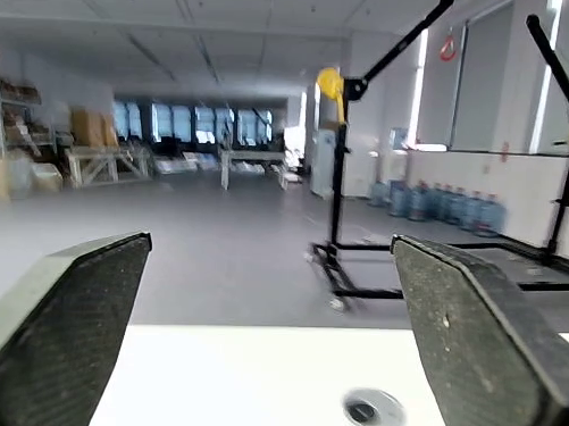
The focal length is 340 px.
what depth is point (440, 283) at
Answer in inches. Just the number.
2.9
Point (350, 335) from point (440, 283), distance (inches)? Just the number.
15.7
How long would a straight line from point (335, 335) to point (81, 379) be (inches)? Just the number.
16.1
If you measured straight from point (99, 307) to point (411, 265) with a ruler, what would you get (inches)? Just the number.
2.8
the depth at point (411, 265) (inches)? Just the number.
3.4
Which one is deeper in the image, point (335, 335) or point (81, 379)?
point (335, 335)
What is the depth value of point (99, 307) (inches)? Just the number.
2.8
